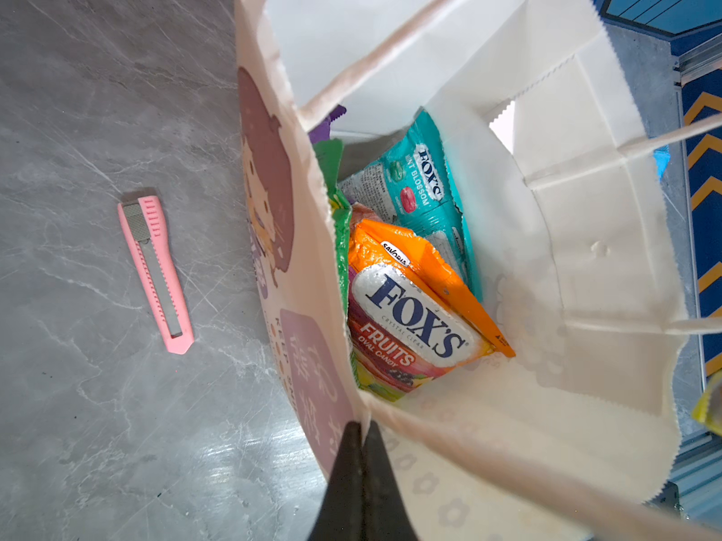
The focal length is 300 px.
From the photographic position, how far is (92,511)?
278 millimetres

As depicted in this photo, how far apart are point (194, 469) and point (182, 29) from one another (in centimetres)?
41.7

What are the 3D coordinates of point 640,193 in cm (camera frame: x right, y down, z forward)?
(12.5, -3.2, 13.5)

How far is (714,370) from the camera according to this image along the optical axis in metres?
0.639

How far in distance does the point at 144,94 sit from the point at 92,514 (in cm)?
37.0

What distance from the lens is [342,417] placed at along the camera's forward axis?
0.326 ft

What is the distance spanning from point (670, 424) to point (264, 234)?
203 mm

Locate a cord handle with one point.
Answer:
(408, 41)

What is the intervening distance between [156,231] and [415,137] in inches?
9.82

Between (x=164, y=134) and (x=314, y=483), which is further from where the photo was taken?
(x=314, y=483)

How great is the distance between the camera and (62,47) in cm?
27.7

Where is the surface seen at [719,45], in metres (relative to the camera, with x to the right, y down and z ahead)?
(0.698, -0.409, 0.581)

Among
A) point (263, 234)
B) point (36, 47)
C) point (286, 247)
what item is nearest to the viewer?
point (286, 247)

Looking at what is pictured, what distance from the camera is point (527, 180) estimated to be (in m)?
0.165

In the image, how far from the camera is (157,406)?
29.5 centimetres

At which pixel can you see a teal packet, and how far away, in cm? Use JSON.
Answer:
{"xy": [419, 188], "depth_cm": 22.9}

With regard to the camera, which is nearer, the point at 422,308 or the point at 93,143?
the point at 422,308

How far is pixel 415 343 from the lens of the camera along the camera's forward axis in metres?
0.207

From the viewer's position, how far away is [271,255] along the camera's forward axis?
12.7 centimetres
